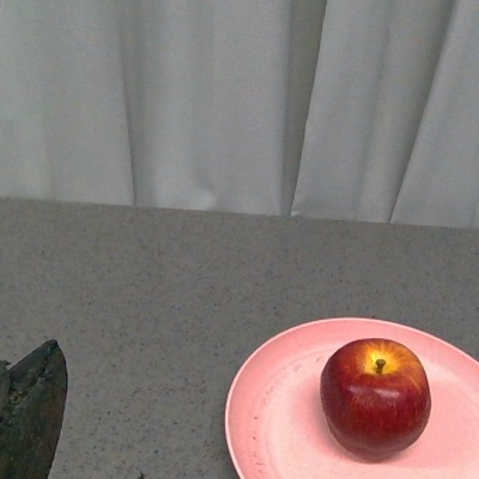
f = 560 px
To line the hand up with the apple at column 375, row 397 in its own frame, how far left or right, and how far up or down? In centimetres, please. Right by 7.8 centimetres and down by 20.1 centimetres
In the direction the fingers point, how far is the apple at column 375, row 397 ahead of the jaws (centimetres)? Approx. 19.7 centimetres
